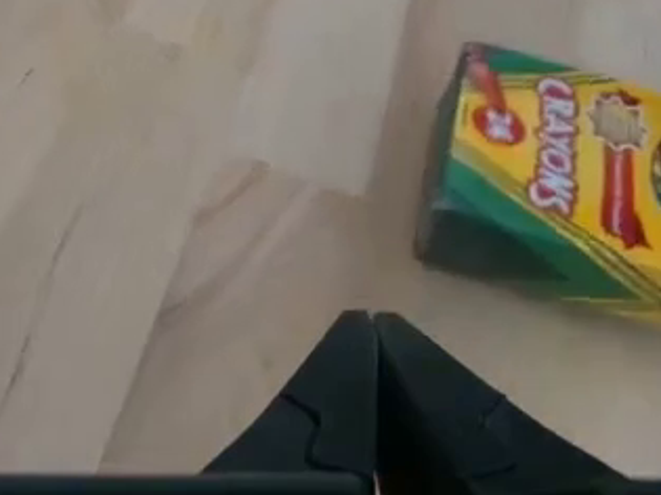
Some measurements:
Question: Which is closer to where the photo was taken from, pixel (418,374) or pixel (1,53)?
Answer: Pixel (418,374).

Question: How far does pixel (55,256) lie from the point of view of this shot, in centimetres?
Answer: Roughly 17.3 centimetres.

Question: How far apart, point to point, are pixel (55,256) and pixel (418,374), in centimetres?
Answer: Roughly 12.2 centimetres.

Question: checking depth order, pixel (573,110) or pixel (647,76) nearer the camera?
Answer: Pixel (573,110).

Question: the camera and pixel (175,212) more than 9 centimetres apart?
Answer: Yes.

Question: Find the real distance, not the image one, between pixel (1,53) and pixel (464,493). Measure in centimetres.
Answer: Roughly 19.4 centimetres.

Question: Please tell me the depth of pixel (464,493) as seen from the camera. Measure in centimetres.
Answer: Roughly 6.0 centimetres.

